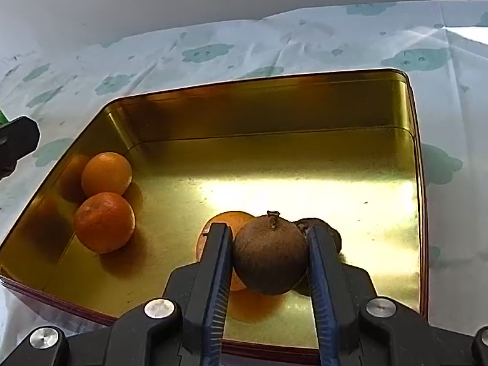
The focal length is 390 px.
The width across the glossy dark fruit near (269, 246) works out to 0.9 in.
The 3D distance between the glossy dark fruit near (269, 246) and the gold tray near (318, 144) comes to 6.6 in.
